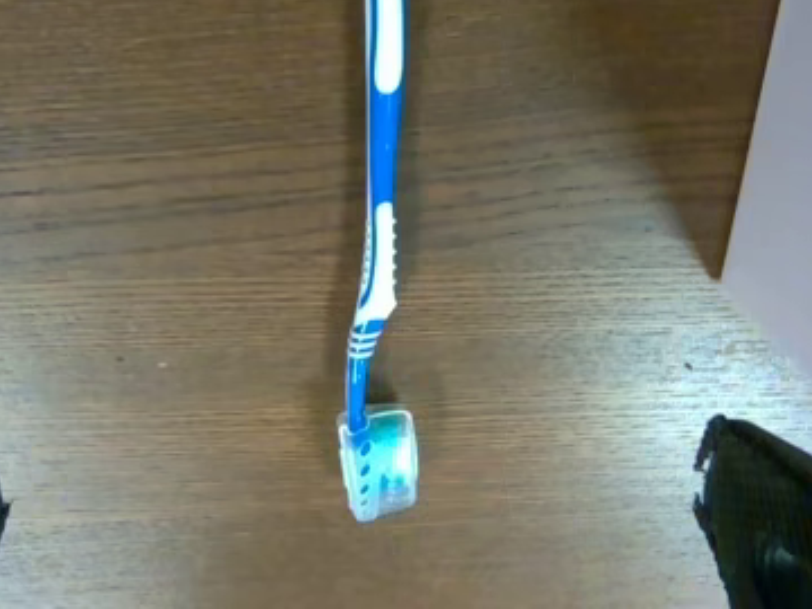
Distance the end effector must still advance to come level with the blue toothbrush at pixel column 373, row 429?
0.107 metres
I need to line up with the blue toothbrush at pixel column 373, row 429. How far sideways?
right: 0.005 metres
